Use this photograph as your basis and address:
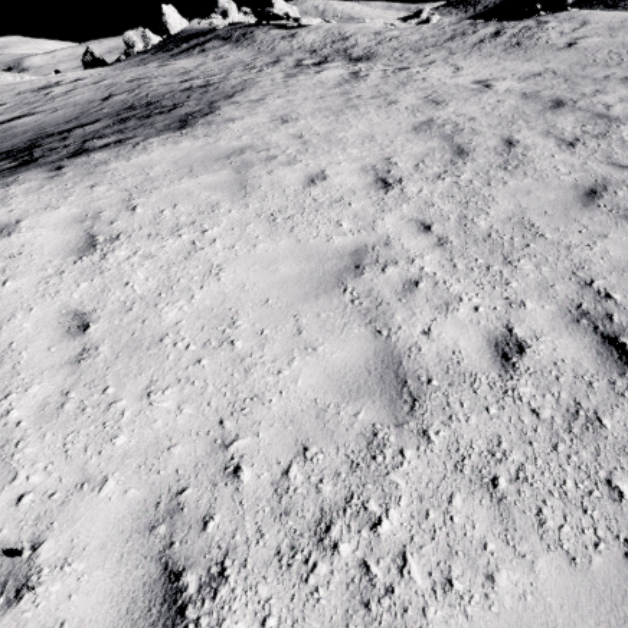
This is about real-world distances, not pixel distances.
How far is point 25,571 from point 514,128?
392 inches

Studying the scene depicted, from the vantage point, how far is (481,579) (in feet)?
9.27

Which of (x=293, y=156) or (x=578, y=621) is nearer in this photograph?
(x=578, y=621)

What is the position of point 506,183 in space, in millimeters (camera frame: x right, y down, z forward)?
(3062, -2076, 6894)

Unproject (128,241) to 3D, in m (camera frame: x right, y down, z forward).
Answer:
(-2.21, -0.91, 5.84)

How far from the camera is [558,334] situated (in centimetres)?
432

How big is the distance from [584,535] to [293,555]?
6.23ft

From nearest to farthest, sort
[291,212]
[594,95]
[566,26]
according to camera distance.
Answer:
[291,212]
[594,95]
[566,26]

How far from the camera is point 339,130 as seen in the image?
932 cm

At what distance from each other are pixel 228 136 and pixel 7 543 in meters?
7.67

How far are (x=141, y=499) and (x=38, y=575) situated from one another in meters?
0.66

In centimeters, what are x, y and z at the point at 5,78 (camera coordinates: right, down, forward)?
(-1545, -1202, 2453)

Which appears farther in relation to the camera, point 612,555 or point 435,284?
point 435,284

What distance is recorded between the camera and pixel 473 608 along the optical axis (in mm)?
2727

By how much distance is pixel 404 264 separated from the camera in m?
5.32

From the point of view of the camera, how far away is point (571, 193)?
6.47 metres

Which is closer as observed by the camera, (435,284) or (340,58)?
(435,284)

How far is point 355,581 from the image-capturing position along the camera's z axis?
9.55 ft

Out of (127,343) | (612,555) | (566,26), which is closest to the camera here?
(612,555)

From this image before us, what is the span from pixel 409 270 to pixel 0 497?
161 inches

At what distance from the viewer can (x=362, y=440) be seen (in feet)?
11.9

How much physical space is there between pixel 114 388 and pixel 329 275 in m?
2.35

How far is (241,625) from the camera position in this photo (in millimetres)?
2821
